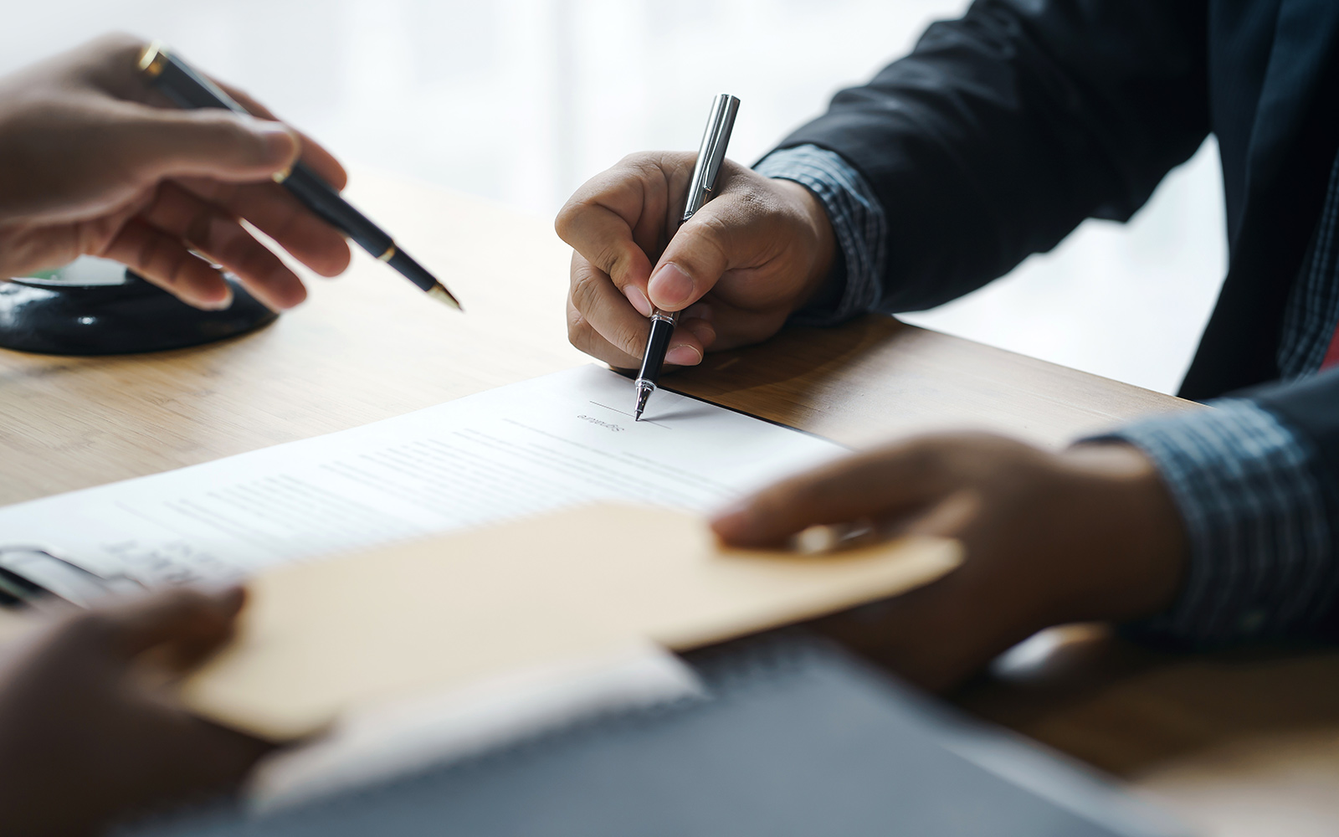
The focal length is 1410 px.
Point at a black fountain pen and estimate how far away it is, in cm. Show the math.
Position in the image: (691, 207)
Endpoints: (635, 419), (726, 93)
Span in the image = sqrt((726 - 635)^2 + (419 - 93)^2) = 338 px
Real span ≈ 13.9 cm
Depth = focal length * real span / span in the image = 1410 * 13.9 / 338 = 58.0 cm
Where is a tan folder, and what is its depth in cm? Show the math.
Position in the image: (520, 607)
Endpoints: (187, 682), (954, 542)
Span in the image = sqrt((954 - 187)^2 + (682 - 542)^2) = 780 px
Real span ≈ 19.6 cm
Depth = focal length * real span / span in the image = 1410 * 19.6 / 780 = 35.4 cm
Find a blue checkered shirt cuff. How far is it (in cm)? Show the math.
Position in the image: (847, 228)
Endpoints: (813, 145), (863, 312)
Span in the image = sqrt((863 - 813)^2 + (312 - 145)^2) = 174 px
Real span ≈ 7.7 cm
Depth = focal length * real span / span in the image = 1410 * 7.7 / 174 = 62.4 cm
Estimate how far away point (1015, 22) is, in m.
0.723
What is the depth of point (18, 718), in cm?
31.5
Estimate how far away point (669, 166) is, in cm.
59.6
